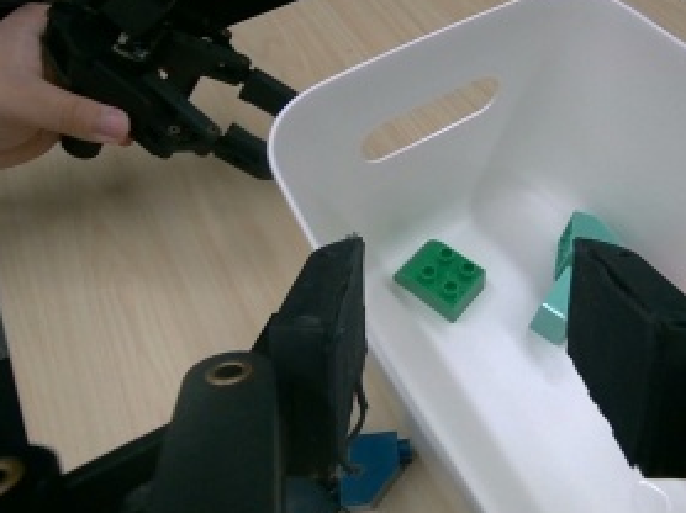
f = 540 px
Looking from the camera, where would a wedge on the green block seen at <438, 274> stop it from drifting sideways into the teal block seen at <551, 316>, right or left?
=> Right.
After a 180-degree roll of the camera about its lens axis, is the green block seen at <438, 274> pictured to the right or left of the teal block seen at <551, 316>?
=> Right.
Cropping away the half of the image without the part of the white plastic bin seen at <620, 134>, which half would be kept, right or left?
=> Right.
